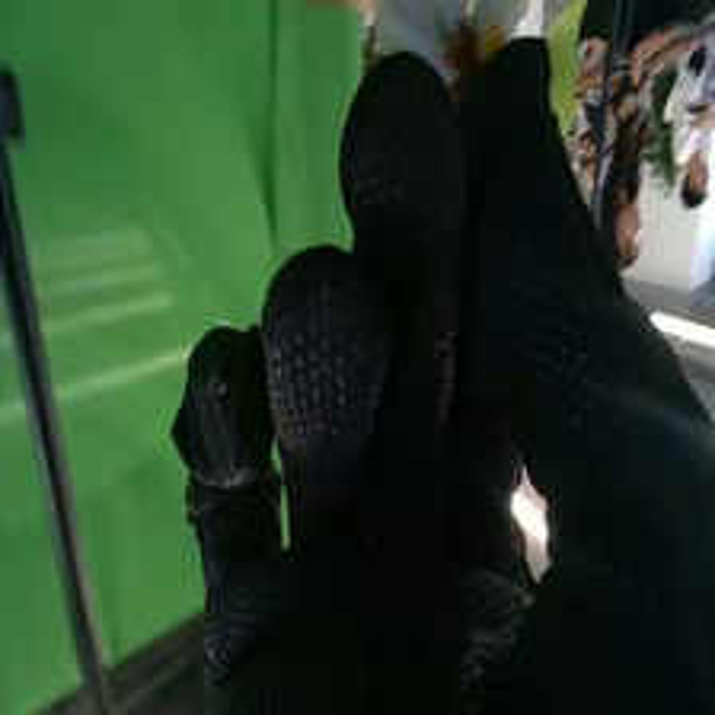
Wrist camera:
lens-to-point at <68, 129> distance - 36 in
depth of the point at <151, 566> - 47 in
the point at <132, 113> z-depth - 39 in
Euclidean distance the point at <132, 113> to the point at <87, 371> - 17 in
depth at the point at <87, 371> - 40 in
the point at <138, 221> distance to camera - 40 in
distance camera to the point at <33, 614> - 41 in
